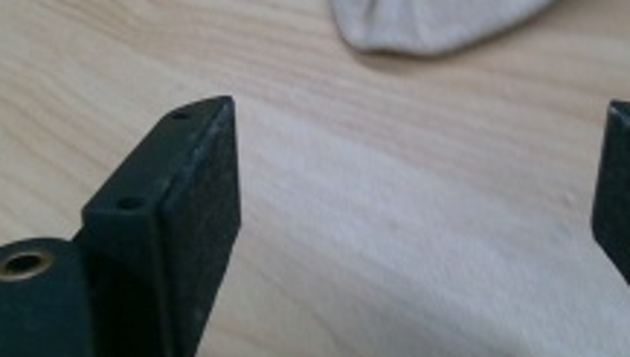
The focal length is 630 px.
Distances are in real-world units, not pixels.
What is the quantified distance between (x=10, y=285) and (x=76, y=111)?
0.118 metres

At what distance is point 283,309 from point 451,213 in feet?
0.143

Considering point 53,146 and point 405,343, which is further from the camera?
point 53,146

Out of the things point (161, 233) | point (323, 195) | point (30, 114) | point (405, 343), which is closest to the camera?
point (161, 233)

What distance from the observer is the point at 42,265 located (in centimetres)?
6.9

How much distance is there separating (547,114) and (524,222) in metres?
0.032

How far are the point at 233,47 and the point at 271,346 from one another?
87 millimetres

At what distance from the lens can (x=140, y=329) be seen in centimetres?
7.3

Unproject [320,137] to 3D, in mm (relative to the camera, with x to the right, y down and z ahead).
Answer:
(2, -11, 161)

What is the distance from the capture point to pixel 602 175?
0.098 m

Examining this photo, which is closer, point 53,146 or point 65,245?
point 65,245

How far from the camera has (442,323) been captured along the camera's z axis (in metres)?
0.133

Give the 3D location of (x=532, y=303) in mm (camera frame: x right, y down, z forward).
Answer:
(46, 26, 132)

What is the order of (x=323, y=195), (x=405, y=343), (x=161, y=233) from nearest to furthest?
1. (x=161, y=233)
2. (x=405, y=343)
3. (x=323, y=195)

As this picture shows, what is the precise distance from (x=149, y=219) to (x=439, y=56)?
121 mm

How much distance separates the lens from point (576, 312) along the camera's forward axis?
5.13 inches

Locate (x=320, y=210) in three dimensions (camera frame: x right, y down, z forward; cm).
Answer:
(0.2, 0.7, 15.0)

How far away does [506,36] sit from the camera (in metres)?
0.172

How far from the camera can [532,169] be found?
14.9cm

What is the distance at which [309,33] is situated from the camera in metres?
0.180

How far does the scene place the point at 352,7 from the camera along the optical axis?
7.17 inches

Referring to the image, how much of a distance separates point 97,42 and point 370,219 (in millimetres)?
100

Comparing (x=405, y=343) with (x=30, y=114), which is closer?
(x=405, y=343)
